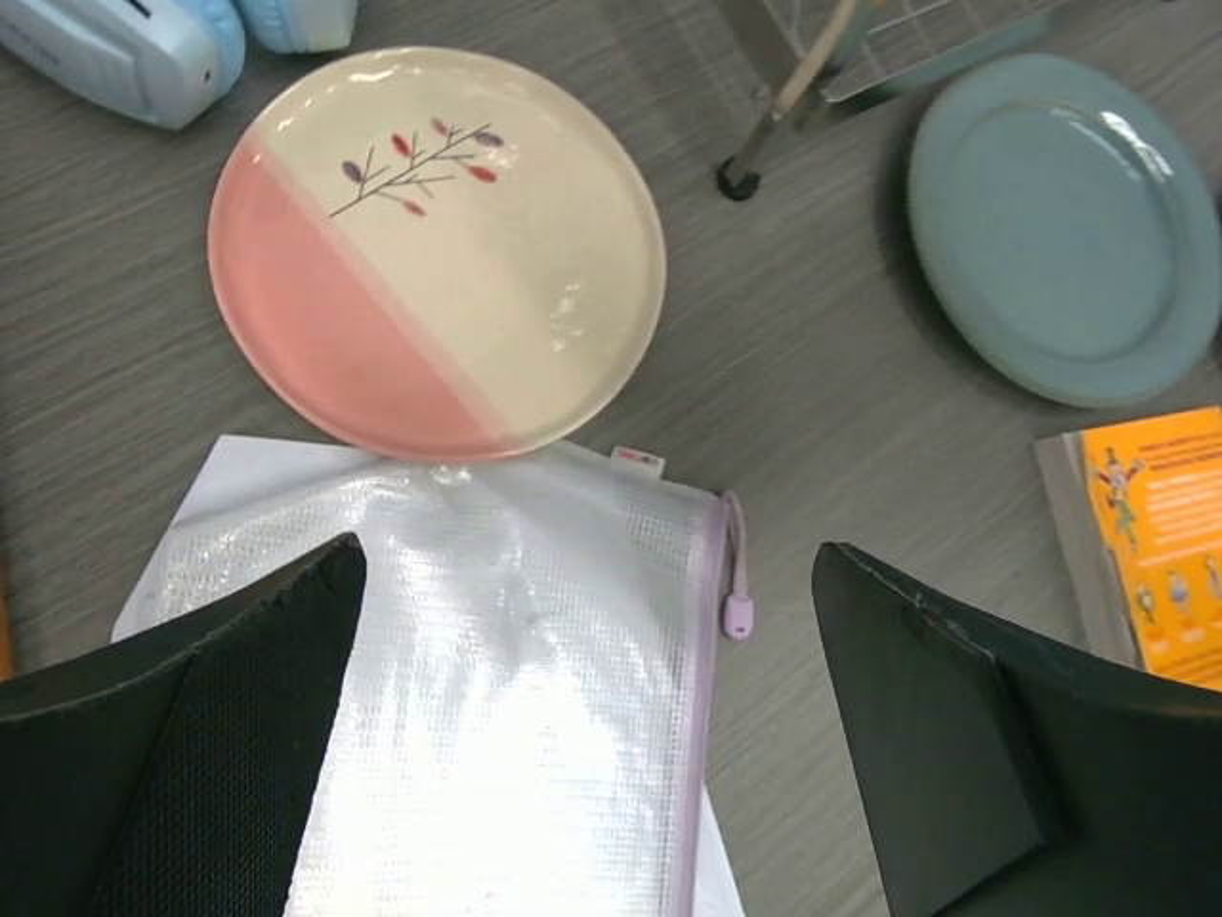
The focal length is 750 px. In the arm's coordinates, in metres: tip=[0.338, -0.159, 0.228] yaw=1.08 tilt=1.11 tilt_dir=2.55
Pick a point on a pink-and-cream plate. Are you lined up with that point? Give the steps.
Pink-and-cream plate: at (436, 249)
Spot straight below the gripper: (511, 600)
Offset right in the image ≈ -0.042 m
Offset up in the image ≈ 0.167 m
Image right, in the arm's axes = (cos(yaw), sin(yaw)) = (cos(1.08), sin(1.08)) = (0.471, 0.882)
Image up, in the arm's axes = (-sin(yaw), cos(yaw)) = (-0.882, 0.471)
Move = offset right * image right + offset up * image up = -0.042 * (0.471, 0.882) + 0.167 * (-0.882, 0.471) = (-0.167, 0.042) m
New position = tip + move = (0.338, -0.159) + (-0.167, 0.042) = (0.171, -0.117) m
Length of the move = sqrt((-0.167)^2 + 0.042^2) = 0.172 m
Lined up (within 0.02 m)? 0.172 >= 0.02, so no
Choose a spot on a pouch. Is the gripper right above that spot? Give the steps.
Pouch: at (506, 669)
Spot straight below the gripper: (511, 600)
Offset right in the image ≈ -0.002 m
Offset up in the image ≈ -0.030 m
Image right, in the arm's axes = (cos(yaw), sin(yaw)) = (cos(1.08), sin(1.08)) = (0.471, 0.882)
Image up, in the arm's axes = (-sin(yaw), cos(yaw)) = (-0.882, 0.471)
Move = offset right * image right + offset up * image up = -0.002 * (0.471, 0.882) + (-0.030) * (-0.882, 0.471) = (0.026, -0.016) m
New position = tip + move = (0.338, -0.159) + (0.026, -0.016) = (0.364, -0.175) m
Length of the move = sqrt(0.026^2 + (-0.016)^2) = 0.031 m
Lined up (within 0.02 m)? 0.031 >= 0.02, so no
